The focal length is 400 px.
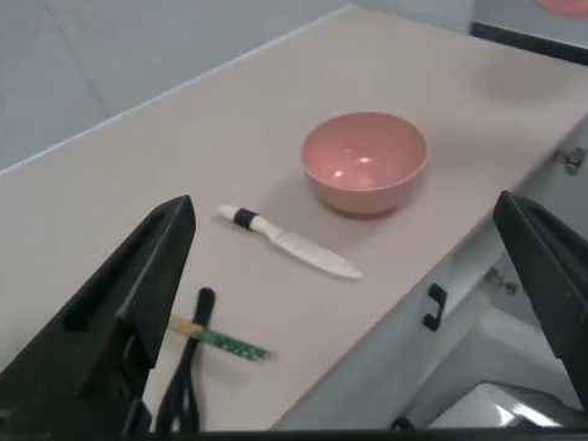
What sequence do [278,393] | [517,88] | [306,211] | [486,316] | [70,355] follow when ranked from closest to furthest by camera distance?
[70,355] < [278,393] < [306,211] < [517,88] < [486,316]

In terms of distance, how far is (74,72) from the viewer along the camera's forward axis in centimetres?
64.8

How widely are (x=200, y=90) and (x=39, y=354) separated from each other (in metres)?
0.778

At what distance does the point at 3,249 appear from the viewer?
54.4 cm

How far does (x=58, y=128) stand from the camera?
0.677 metres

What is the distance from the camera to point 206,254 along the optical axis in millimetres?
481

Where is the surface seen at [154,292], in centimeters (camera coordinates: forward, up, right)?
(9.8, -1.7, -3.3)

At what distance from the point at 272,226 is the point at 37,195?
389mm

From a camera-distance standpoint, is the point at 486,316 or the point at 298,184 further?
the point at 486,316

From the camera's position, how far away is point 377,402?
2.124 ft

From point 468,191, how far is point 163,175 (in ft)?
1.404

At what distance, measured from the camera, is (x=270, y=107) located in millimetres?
710

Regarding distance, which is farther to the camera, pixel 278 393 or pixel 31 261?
pixel 31 261

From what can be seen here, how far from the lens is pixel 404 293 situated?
401mm

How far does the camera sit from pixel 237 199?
1.786 feet

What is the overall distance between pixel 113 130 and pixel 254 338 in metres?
0.516

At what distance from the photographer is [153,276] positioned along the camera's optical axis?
97 mm

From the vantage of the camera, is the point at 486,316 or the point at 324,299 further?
the point at 486,316

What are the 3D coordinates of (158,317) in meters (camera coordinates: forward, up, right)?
(0.100, -0.024, -0.033)

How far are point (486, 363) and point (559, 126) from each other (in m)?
0.752

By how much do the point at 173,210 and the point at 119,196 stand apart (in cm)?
52.0

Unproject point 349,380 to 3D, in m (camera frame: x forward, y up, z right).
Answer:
(0.454, -0.183, 0.064)

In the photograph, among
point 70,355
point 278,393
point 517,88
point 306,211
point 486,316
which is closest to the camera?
point 70,355
